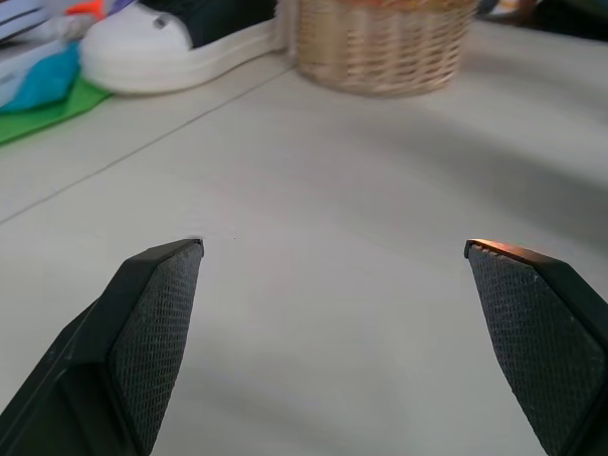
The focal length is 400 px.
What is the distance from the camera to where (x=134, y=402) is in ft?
0.210

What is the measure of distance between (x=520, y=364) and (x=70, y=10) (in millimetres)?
651

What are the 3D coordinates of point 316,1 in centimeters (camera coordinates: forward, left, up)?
(38.5, -1.2, 22.2)

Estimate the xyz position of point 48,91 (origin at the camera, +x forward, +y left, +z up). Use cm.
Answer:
(37.4, 24.5, 13.1)

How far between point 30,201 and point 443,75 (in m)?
0.403

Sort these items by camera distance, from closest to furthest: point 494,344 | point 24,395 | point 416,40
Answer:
point 24,395 < point 494,344 < point 416,40

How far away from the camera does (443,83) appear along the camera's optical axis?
1.439 ft

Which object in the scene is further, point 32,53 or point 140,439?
point 32,53

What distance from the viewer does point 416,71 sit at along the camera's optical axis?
40.8 cm

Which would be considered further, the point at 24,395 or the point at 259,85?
the point at 259,85

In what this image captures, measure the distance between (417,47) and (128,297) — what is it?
0.402 meters

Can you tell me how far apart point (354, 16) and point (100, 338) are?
39.3cm

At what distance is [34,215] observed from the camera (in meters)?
0.264

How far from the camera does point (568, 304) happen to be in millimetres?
66

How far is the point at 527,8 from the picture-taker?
732 mm

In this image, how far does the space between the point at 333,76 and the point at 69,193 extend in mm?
278

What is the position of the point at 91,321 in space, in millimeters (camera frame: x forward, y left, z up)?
(63, 34, -15)

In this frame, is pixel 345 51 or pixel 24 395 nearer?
pixel 24 395

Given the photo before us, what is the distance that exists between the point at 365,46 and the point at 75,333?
0.395 m

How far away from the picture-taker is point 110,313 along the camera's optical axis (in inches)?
2.52

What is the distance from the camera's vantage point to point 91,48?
1.236 ft

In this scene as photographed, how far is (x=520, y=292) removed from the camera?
0.079 metres

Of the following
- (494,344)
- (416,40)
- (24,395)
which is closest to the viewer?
(24,395)
